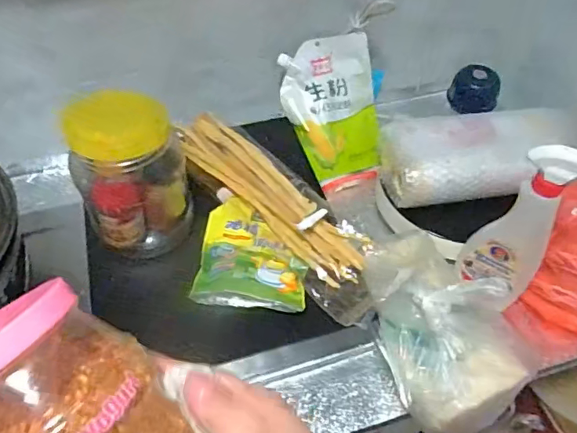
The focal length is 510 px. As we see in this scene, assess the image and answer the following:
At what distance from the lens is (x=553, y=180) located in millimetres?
540

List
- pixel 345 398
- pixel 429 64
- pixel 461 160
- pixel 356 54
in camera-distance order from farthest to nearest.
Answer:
pixel 429 64 > pixel 356 54 > pixel 461 160 > pixel 345 398

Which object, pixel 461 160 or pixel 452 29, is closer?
pixel 461 160

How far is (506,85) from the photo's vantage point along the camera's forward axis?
86.9cm

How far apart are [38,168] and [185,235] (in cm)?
34.1

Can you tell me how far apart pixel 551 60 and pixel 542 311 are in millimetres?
385

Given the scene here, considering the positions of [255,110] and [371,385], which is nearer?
[371,385]

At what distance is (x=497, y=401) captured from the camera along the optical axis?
1.969ft

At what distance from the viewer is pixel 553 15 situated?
0.76m

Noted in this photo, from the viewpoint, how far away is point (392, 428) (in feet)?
2.93

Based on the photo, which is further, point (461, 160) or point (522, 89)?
point (522, 89)

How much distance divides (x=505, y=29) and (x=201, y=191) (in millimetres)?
560

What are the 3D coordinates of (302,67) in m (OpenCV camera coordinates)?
(0.022, -0.239, 0.812)

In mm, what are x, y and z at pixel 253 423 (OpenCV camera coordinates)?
(-19, 110, 270)

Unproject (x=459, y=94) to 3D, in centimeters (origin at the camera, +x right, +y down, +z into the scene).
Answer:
(31.1, -22.3, 92.7)

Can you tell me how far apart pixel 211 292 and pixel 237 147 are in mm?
259

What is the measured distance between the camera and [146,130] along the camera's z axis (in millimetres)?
581

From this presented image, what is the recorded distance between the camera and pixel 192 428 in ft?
0.92

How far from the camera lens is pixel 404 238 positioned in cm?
74.4

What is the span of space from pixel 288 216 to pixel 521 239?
299 mm

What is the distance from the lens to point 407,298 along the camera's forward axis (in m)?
0.64

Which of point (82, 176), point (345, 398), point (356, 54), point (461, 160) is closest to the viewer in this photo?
point (82, 176)

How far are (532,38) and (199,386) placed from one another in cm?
76.9
